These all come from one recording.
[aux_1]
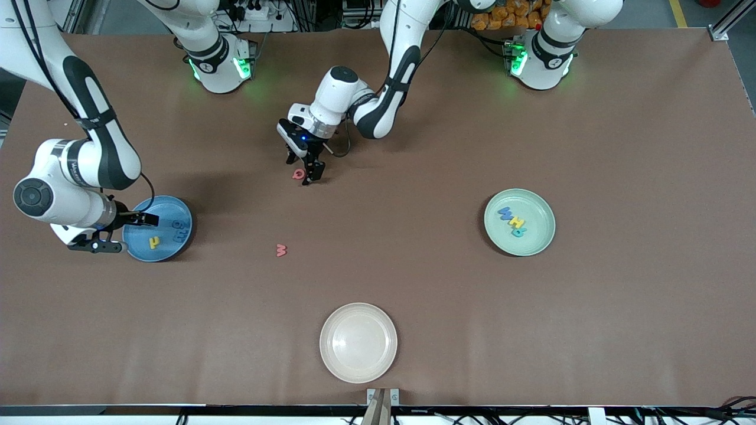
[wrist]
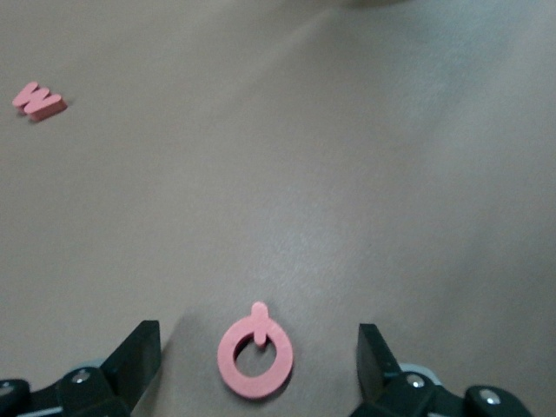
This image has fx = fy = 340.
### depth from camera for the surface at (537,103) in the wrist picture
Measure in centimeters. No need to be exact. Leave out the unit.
22

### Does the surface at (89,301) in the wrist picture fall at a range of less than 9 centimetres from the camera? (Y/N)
N

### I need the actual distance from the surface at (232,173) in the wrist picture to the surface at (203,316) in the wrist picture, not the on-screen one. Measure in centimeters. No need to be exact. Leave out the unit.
9

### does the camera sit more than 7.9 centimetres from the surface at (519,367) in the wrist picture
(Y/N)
Y

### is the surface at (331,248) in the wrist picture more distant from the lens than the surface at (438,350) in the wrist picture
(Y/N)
Y

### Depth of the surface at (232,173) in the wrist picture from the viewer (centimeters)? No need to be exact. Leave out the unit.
20

